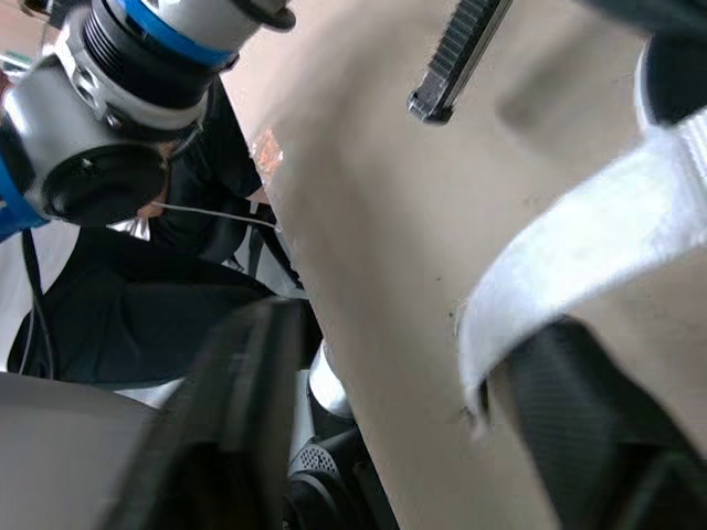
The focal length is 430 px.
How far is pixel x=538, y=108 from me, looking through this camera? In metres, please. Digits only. 0.152
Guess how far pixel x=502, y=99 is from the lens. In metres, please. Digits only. 0.164
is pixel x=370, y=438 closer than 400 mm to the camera Yep
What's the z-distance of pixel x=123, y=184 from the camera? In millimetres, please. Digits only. 228
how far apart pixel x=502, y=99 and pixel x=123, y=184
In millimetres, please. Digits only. 192
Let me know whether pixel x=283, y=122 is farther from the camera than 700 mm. Nope
